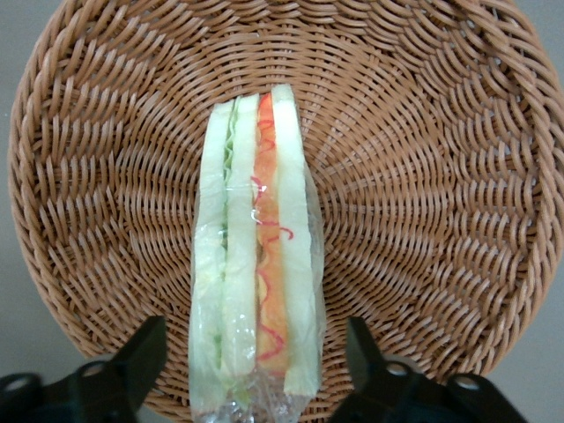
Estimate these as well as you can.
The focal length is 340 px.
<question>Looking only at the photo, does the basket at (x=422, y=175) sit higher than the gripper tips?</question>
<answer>Yes.</answer>
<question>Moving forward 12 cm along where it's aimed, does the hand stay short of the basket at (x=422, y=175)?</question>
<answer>No.</answer>
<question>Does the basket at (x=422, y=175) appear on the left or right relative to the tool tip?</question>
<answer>right</answer>
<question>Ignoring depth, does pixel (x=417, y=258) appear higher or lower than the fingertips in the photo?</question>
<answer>Higher.</answer>
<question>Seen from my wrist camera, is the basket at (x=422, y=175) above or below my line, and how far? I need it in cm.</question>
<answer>up: 6.9</answer>
